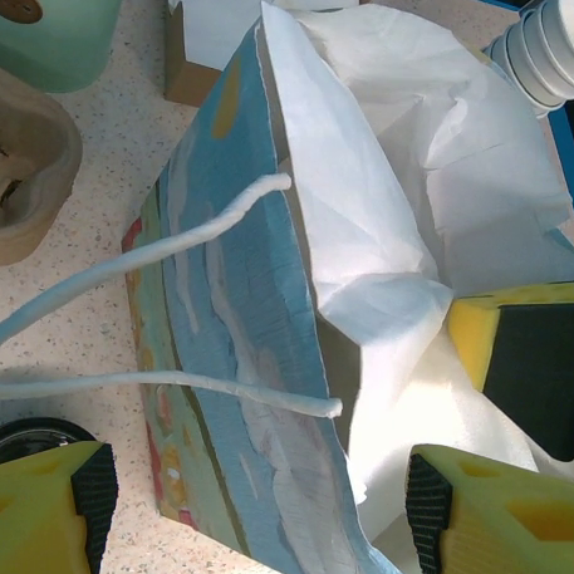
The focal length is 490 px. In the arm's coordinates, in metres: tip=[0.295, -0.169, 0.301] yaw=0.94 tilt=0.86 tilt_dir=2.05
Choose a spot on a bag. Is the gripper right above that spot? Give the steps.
Bag: at (299, 281)
Going straight down, the gripper lands at: (71, 436)
Offset right in the image ~ 0.026 m
Offset up in the image ~ 0.047 m
Image right, in the arm's axes = (cos(yaw), sin(yaw)) = (cos(0.94), sin(0.94)) = (0.590, 0.808)
Image up, in the arm's axes = (-sin(yaw), cos(yaw)) = (-0.808, 0.590)
Move = offset right * image right + offset up * image up = 0.026 * (0.590, 0.808) + 0.047 * (-0.808, 0.590) = (-0.023, 0.049) m
Target = tip + move = (0.295, -0.169) + (-0.023, 0.049) = (0.272, -0.120) m
Length of the move = sqrt((-0.023)**2 + 0.049**2) = 0.054 m
Lined up (within 0.02 m)? 0.054 >= 0.02, so no
